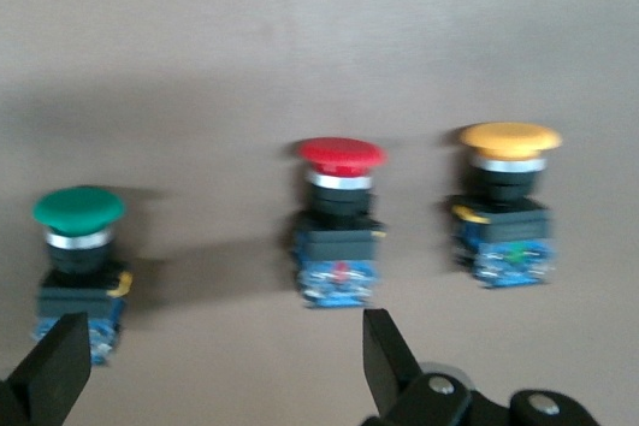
### Is the yellow-capped button located at [501, 141] beyond where the jaws end up after a 3 centimeters advance along their pointing direction? Write 1 for yes and 0 for no.
1

### I want to know the distance between the gripper fingertips and the red-capped button located at [332, 155].
Around 8.3 centimeters to the red-capped button located at [332, 155].

### Determine the lateral and vertical displacement of the end effector required to align it with the green button located at [76, 212] in the tool frame.
That's 6.8 centimeters left and 2.7 centimeters up.

### What is the forward (approach-axis) distance from the jaw tips to the green button located at [76, 212]?
4.4 centimeters ahead.

### how far sideways is the yellow-capped button located at [501, 141] from the tool tip
About 12.4 centimeters right, I think.

